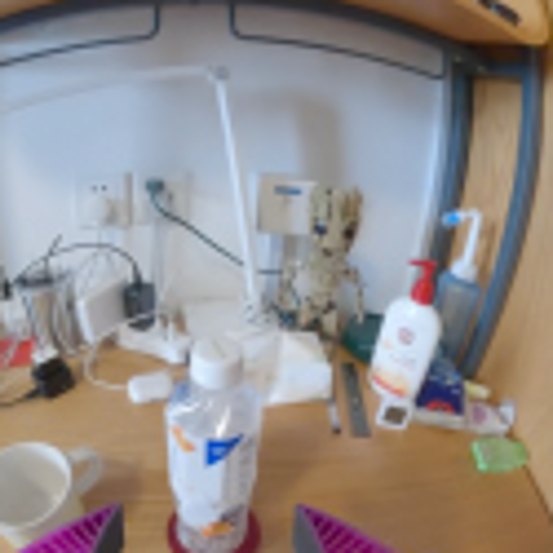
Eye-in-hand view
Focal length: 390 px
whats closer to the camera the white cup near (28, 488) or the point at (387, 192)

The white cup near (28, 488).

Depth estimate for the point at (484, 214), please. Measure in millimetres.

537 mm.

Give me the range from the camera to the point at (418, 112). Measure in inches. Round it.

22 in.

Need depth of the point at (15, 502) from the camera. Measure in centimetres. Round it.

24 cm.

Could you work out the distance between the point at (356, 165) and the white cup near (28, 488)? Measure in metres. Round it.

0.61 m.

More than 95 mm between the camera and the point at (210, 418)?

Yep.

